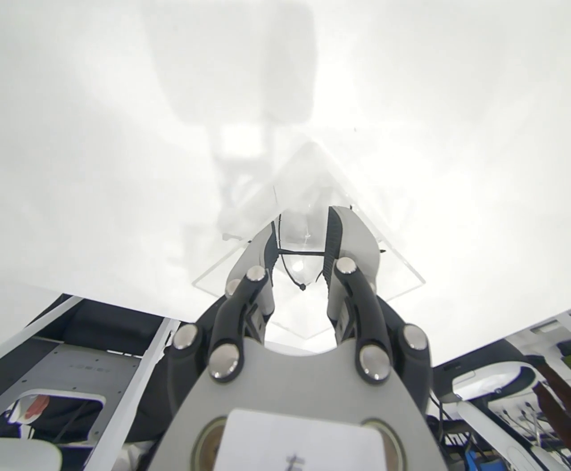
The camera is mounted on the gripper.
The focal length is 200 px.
- What's the range from the camera to pixel 430,214?
[A] 5.5 inches
[B] 3.5 inches
[C] 2.2 inches
[D] 1.4 inches
- [A] 5.5 inches
- How far from the camera would you say pixel 100,451 is?
[A] 5.6 inches
[B] 10.4 inches
- [B] 10.4 inches
- I want to know how far pixel 508,246 is from the camera.
[A] 6.3 inches
[B] 12.2 inches
[C] 3.3 inches
- [A] 6.3 inches
- If I'm looking through this camera, how far away is pixel 530,279?
[A] 3.8 inches
[B] 7.3 inches
[C] 14.0 inches
- [B] 7.3 inches
- how far away is pixel 530,279 from pixel 100,51
[A] 13.4 inches
[B] 25.4 inches
[C] 48.1 inches
[D] 7.1 inches
- [A] 13.4 inches
- I'm wondering how far pixel 508,246 is from pixel 108,14.
[A] 10.9 inches
[B] 15.8 inches
[C] 7.5 inches
[D] 22.9 inches
- [A] 10.9 inches
- What distance is there between pixel 430,214 and pixel 89,35?
[A] 7.9 inches
[B] 13.7 inches
[C] 41.0 inches
[D] 23.7 inches
- [A] 7.9 inches
